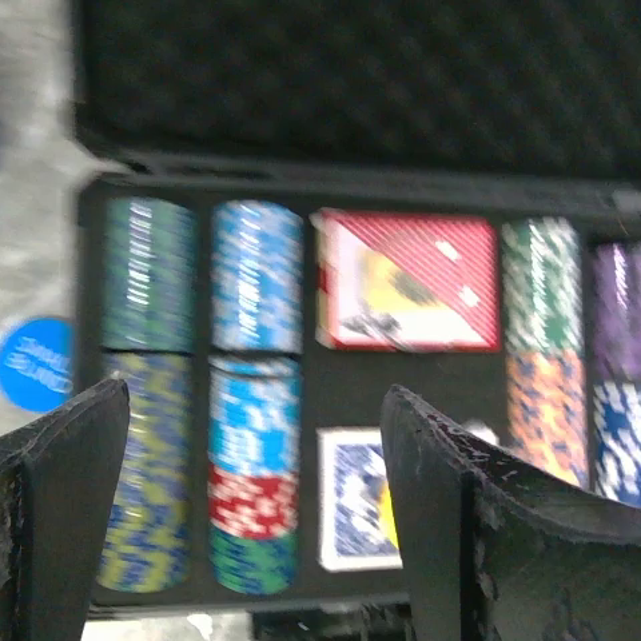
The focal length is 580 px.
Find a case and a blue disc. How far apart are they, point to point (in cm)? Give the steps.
Case: at (504, 112), depth ~ 30.0 cm
Blue disc: at (31, 357), depth ~ 30.7 cm
Difference across the image ~ 28.1 cm
Depth difference = 30.7 - 30.0 = 0.7 cm
Straight-line distance = sqrt(difference across the image**2 + depth difference**2) = sqrt(28.1**2 + 0.7**2) = 28.1 cm
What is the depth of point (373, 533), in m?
0.278
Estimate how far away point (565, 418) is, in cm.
28.9
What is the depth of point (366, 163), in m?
0.296
